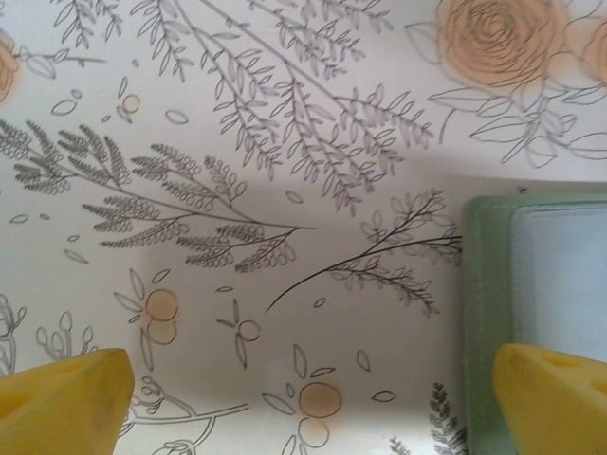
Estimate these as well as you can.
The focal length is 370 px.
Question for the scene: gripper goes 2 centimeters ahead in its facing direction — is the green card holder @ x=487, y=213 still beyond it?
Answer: yes
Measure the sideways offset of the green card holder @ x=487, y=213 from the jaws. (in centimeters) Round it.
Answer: Roughly 5 centimeters to the right.
